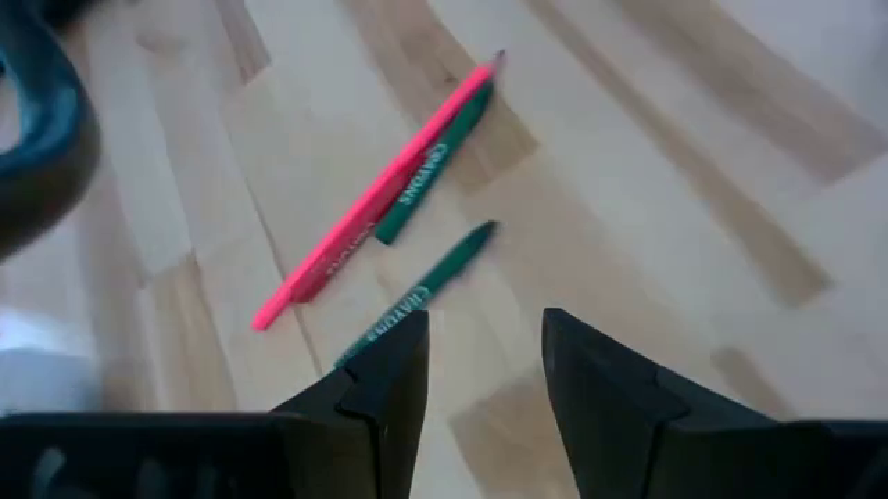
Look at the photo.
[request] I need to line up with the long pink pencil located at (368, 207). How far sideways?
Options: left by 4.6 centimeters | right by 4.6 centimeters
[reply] left by 4.6 centimeters
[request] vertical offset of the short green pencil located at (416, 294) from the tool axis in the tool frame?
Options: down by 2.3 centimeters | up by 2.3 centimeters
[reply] down by 2.3 centimeters
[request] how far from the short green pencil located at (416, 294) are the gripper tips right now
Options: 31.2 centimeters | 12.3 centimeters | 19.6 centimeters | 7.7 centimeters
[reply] 7.7 centimeters
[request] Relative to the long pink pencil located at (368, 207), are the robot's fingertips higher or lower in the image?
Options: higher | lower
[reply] lower
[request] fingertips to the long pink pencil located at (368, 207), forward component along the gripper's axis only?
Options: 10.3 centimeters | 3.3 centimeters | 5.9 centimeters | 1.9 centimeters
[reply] 10.3 centimeters
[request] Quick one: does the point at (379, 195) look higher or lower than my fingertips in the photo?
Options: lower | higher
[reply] higher
